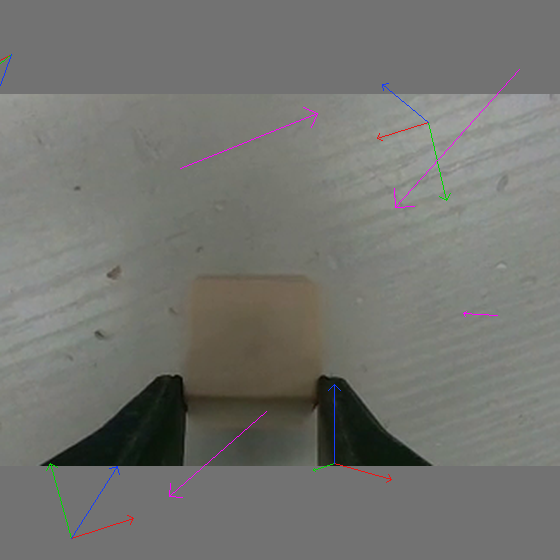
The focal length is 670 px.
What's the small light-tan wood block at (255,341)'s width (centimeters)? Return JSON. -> {"value_cm": 2.9}
